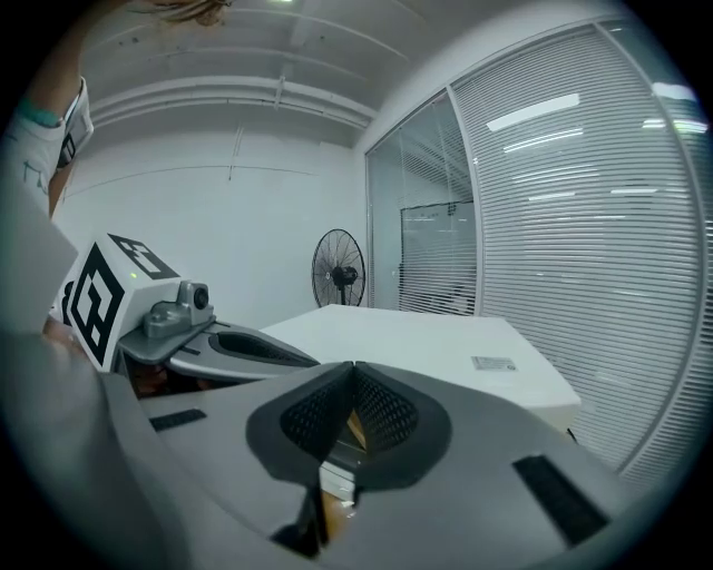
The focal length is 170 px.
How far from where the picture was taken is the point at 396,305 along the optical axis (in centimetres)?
153.0

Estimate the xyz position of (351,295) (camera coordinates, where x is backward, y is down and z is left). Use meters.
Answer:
(-1.531, 0.143, 0.061)

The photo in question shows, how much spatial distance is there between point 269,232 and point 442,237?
1507 mm

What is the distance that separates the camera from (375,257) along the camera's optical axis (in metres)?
1.719

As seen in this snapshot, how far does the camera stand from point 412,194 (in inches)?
47.13

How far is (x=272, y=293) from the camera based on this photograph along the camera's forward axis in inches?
60.79

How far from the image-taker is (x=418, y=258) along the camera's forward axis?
4.106 feet

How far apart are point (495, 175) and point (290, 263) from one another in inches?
67.95

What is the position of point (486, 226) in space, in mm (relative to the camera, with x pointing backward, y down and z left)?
(-716, -272, -651)

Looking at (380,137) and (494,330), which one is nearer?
(494,330)

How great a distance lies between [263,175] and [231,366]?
1941 millimetres

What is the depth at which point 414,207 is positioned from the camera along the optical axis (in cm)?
119.5

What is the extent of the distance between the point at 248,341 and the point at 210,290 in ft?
5.533

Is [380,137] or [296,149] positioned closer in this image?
[380,137]

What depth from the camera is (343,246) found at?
150.1 centimetres

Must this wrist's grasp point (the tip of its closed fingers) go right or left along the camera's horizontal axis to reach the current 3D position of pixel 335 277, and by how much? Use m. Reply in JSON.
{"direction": "left", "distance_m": 0.183}

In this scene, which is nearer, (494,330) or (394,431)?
(394,431)

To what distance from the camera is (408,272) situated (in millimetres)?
1360

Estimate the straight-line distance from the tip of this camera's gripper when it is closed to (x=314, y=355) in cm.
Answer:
10.6

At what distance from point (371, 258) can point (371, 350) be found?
5.087ft

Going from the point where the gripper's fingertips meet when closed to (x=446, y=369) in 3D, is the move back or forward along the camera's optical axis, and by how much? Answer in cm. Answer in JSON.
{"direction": "forward", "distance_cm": 4.7}

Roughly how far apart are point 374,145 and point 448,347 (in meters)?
1.932

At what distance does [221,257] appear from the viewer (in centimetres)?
128.8

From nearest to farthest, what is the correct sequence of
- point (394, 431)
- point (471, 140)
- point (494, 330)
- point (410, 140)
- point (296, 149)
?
point (394, 431) < point (494, 330) < point (471, 140) < point (410, 140) < point (296, 149)

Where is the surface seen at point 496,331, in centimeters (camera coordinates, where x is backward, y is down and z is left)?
(-22.6, 8.5, -22.7)

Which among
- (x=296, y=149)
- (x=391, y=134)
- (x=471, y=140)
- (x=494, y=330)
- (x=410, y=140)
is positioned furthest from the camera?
(x=296, y=149)

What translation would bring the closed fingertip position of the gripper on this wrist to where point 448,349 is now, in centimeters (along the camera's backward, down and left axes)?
(-8.7, 3.6, -12.3)
